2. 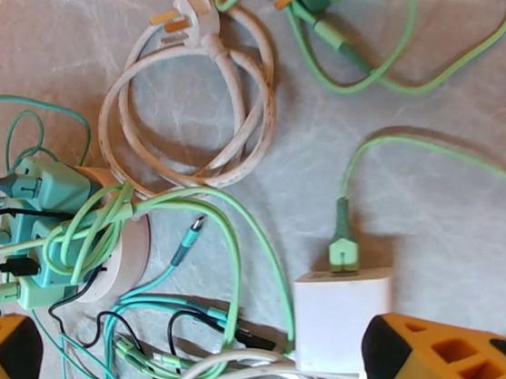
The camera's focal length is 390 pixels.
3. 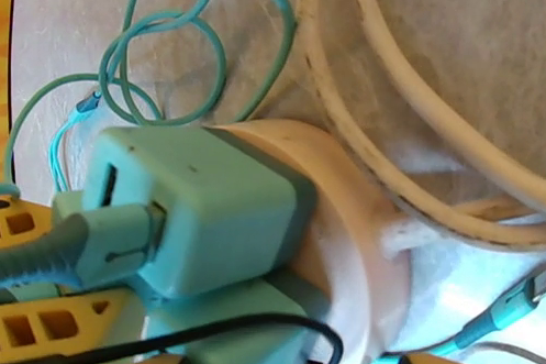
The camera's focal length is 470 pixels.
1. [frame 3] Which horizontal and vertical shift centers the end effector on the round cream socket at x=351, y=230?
0.011 meters to the right, 0.011 meters up
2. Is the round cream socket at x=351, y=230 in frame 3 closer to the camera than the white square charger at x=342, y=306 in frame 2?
yes
